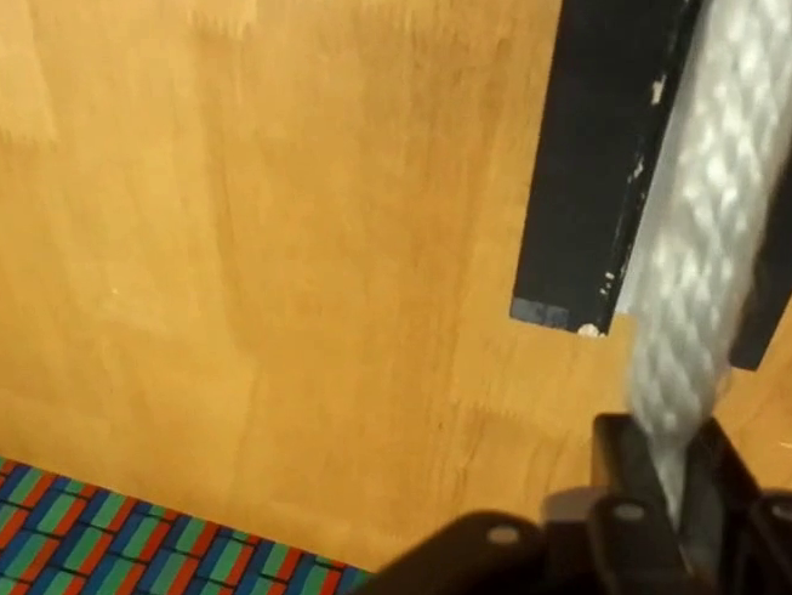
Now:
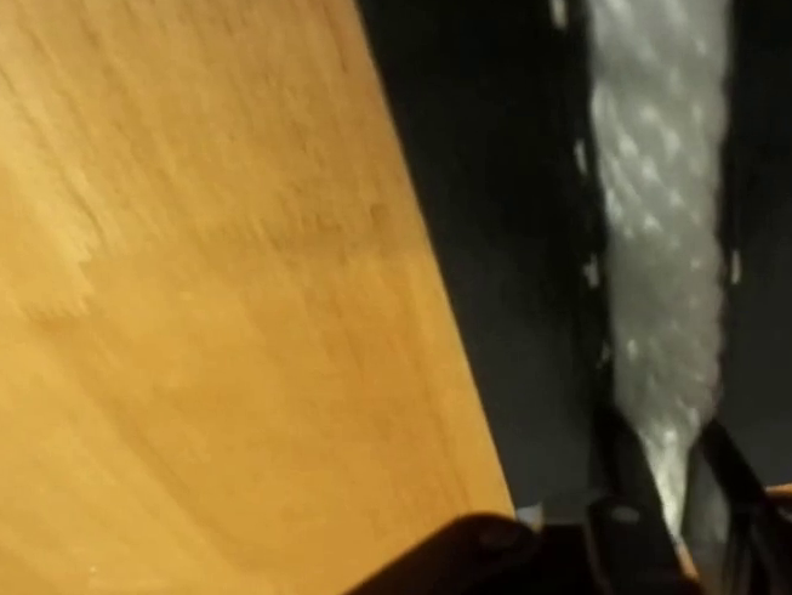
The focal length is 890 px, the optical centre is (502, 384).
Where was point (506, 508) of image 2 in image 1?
[479, 374]
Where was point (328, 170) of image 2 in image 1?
out of view
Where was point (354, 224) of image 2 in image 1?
[480, 49]
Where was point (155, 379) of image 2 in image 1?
[261, 124]
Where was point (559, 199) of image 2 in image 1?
[664, 14]
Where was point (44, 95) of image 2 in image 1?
out of view
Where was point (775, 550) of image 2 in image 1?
on the gripper
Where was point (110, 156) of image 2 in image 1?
out of view
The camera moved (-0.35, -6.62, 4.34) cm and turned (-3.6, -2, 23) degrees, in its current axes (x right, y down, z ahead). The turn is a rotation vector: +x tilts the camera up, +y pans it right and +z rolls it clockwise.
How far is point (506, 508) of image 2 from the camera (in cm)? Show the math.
Same point in image 1: (479, 374)
Lens distortion: small
With the camera's turn undone = (479, 374) rotated by (3.6, 2, -23) degrees = (496, 323)
Disparity in y = 323 - 508 = -185 px
Pixels from centre = 323 - 384 = -61 px
Depth = (focal length * move down - pixels from centre * move ahead) / disparity = (890 * (-6.62) - (-61) * 4.34) / (-185) = (-5891.8 - (-264.74)) / (-185) = -5627.06 / (-185) = 30.4 cm
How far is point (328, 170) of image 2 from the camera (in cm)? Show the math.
Same point in image 1: out of view, so can't triangulate
Depth by eye ≈ 19.6 cm
